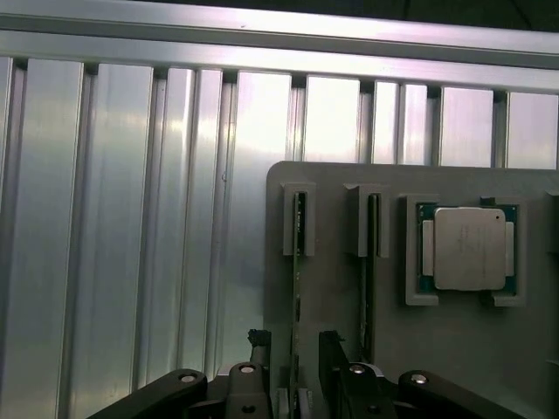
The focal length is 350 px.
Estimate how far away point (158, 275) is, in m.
0.19
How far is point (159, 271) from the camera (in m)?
0.19
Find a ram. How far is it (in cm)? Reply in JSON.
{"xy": [297, 263], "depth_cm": 18.1}
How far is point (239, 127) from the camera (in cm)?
19.5
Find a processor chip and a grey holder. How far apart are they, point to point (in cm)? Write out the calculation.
Processor chip: pixel (469, 250), depth: about 17.5 cm
Grey holder: pixel (336, 283), depth: about 18.6 cm
Offset across the image: about 6.9 cm
Depth offset = 18.6 - 17.5 = 1.1 cm
Straight-line distance = sqrt(offset across the image^2 + depth offset^2) = sqrt(6.9^2 + 1.1^2) = 7.0 cm
